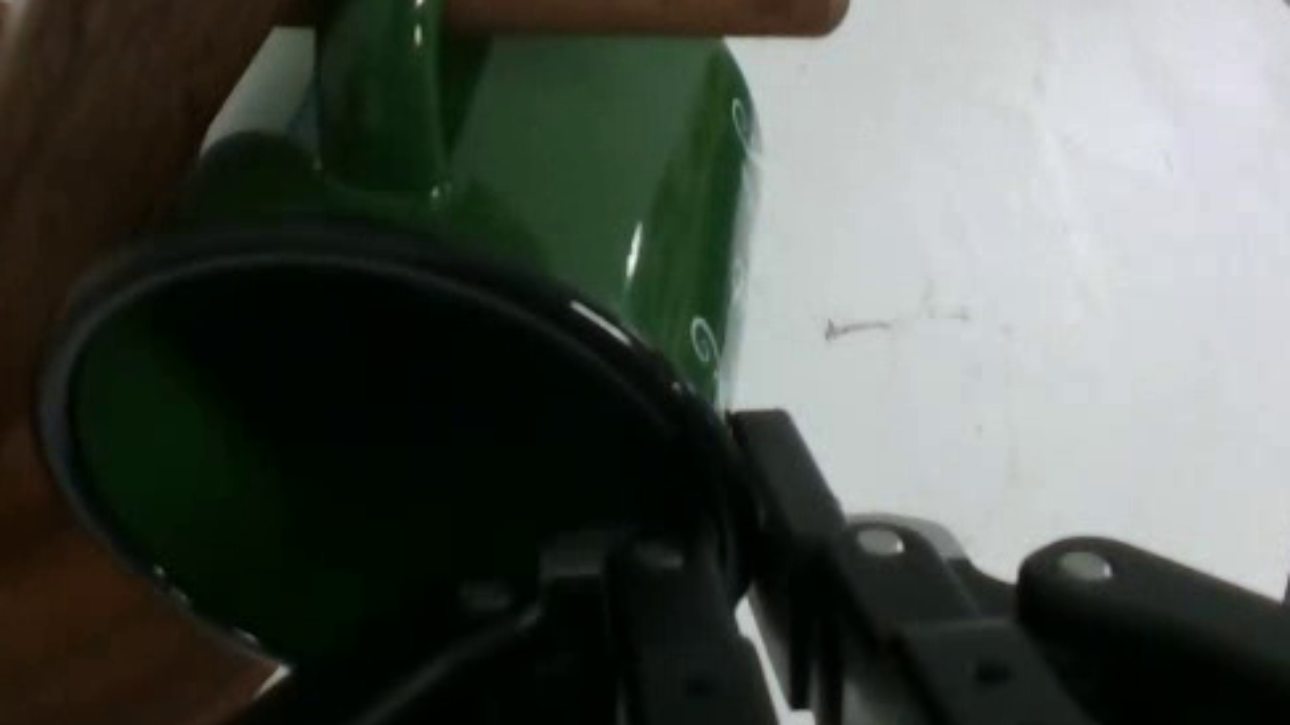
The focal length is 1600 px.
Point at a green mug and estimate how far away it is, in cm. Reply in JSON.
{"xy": [330, 397], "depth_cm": 22.8}
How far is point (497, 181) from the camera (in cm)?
17.7
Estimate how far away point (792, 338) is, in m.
0.379
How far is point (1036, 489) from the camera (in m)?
0.400
